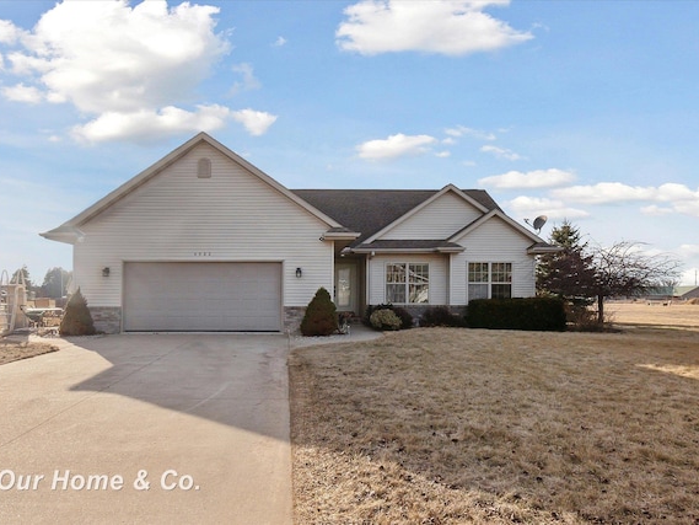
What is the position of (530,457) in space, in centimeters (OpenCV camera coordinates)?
(191, 207, 601)

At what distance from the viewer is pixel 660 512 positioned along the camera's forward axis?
15.6 feet

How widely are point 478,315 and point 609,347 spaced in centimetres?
651

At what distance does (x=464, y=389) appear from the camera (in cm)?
926

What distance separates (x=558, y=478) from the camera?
5.45 metres

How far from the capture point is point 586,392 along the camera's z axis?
29.4ft

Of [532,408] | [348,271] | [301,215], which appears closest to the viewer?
[532,408]

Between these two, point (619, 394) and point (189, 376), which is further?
point (189, 376)

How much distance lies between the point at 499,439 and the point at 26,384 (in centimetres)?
833

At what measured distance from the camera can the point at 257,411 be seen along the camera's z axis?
8342 millimetres

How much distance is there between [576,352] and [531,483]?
27.6 feet

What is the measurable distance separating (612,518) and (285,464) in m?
3.23

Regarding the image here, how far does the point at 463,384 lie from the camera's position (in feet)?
31.6

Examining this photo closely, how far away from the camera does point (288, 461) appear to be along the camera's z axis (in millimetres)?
6245

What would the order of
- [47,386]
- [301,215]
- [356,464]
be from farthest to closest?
[301,215]
[47,386]
[356,464]

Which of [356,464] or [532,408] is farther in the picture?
[532,408]

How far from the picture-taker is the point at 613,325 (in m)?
23.6

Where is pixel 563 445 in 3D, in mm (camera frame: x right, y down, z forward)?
(2415, 2068, 6410)

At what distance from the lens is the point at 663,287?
898 inches

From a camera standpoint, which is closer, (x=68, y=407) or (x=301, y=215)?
(x=68, y=407)

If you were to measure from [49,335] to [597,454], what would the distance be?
16811mm

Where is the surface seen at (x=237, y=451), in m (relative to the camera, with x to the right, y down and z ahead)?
(-1.29, 2.18, 6.57)

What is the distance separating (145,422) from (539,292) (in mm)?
20989
